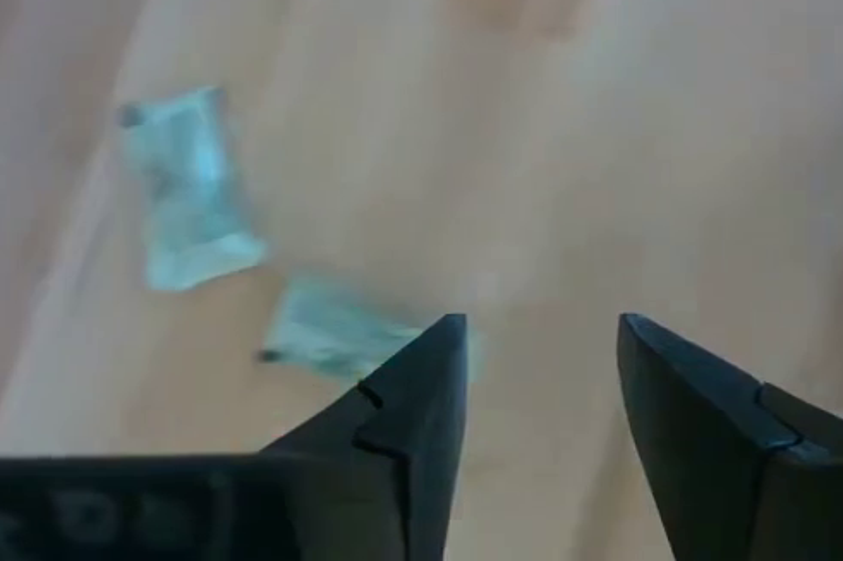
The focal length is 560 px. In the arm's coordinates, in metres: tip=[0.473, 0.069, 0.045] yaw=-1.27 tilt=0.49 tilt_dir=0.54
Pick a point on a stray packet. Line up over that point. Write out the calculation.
Stray packet: at (205, 246)
Going straight down, the gripper lands at: (560, 337)
Gap right in the image ≈ -0.102 m
Gap up in the image ≈ 0.025 m
Image right, in the arm's axes = (cos(yaw), sin(yaw)) = (cos(-1.27), sin(-1.27)) = (0.296, -0.955)
Image up, in the arm's axes = (-sin(yaw), cos(yaw)) = (0.955, 0.296)
Move = gap right × image right + gap up × image up = -0.102 × (0.296, -0.955) + 0.025 × (0.955, 0.296) = (-0.006, 0.105) m
Goal = tip + move = (0.473, 0.069) + (-0.006, 0.105) = (0.467, 0.174) m
Distance to move = √((-0.006)² + 0.105²) = 0.105 m
Already lined up (within 0.02 m)? 0.105 ≥ 0.02, so no
